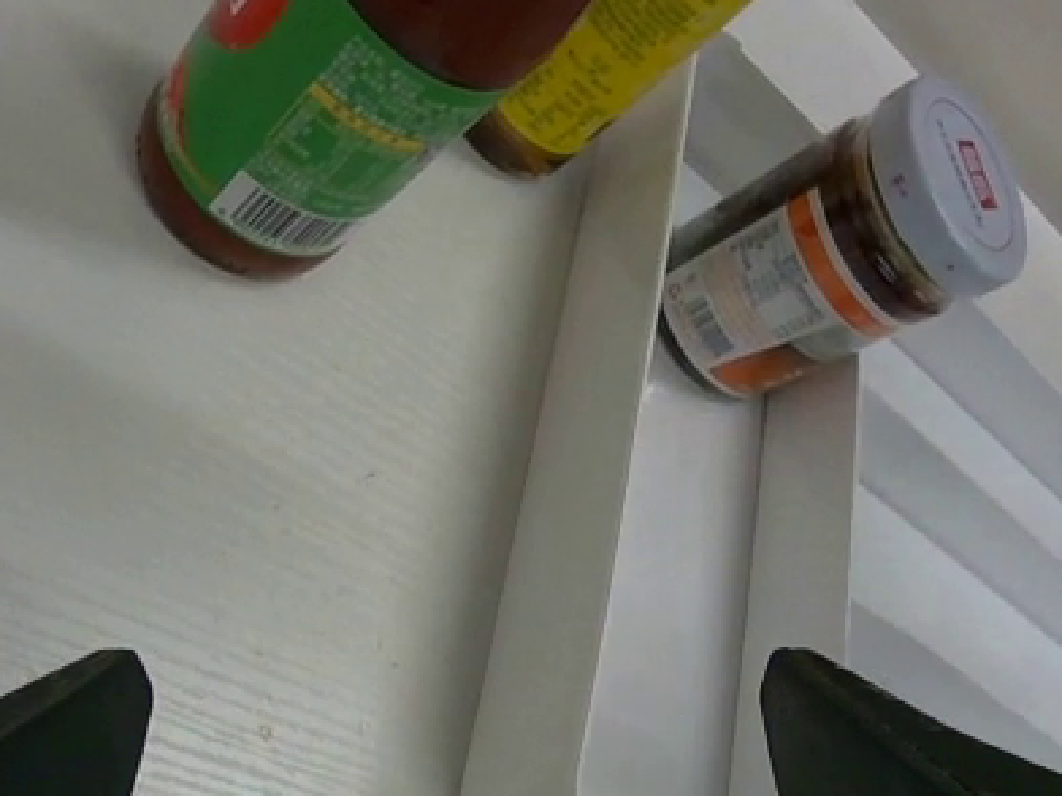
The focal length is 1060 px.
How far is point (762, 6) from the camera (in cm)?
44.9
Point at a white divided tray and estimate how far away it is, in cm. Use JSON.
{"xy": [911, 515], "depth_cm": 40.4}
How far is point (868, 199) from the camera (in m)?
0.279
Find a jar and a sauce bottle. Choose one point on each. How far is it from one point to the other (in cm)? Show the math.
Jar: at (887, 223), depth ≈ 27.8 cm
Sauce bottle: at (380, 14), depth ≈ 17.9 cm
Offset in the image plane ≈ 12.4 cm
Depth offset = 27.8 - 17.9 = 9.9 cm
Straight-line distance = √(offset in the image plane² + depth offset²) = √(12.4² + 9.9²) = 15.9 cm
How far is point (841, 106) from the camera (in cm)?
47.2
